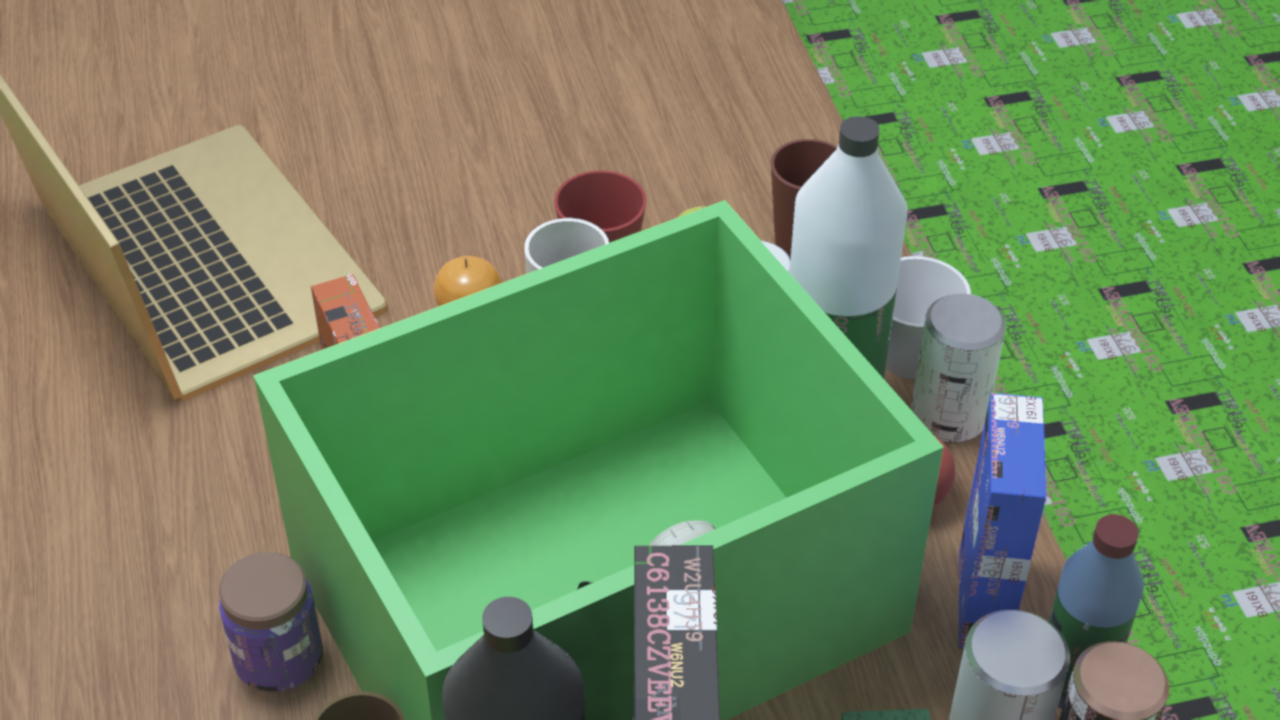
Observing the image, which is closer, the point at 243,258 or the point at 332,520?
the point at 332,520

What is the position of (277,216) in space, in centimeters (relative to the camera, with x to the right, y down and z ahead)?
(-34.6, -13.7, 182.4)

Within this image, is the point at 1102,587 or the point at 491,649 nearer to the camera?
the point at 491,649

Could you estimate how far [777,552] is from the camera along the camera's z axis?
1327 mm

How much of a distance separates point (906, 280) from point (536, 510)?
39.5 centimetres

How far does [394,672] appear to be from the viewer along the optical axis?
1.31 m

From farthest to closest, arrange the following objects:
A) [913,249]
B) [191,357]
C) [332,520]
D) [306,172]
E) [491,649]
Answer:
[913,249] → [306,172] → [191,357] → [332,520] → [491,649]

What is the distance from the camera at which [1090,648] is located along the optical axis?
4.427 feet

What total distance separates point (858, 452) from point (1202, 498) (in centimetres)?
119.2

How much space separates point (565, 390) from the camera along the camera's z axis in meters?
1.56

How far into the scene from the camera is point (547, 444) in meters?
1.59

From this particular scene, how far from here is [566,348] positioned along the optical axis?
1527 mm

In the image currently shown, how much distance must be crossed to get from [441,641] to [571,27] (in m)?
0.81

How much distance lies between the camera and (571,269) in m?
1.47

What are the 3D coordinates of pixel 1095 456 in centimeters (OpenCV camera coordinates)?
(60.4, 12.8, 253.4)

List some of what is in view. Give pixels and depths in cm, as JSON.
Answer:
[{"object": "laptop", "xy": [195, 251], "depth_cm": 178.8}, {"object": "jar", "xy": [270, 621], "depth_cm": 140.0}]

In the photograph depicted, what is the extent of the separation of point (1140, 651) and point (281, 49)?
1.13 m

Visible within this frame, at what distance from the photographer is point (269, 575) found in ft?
4.67
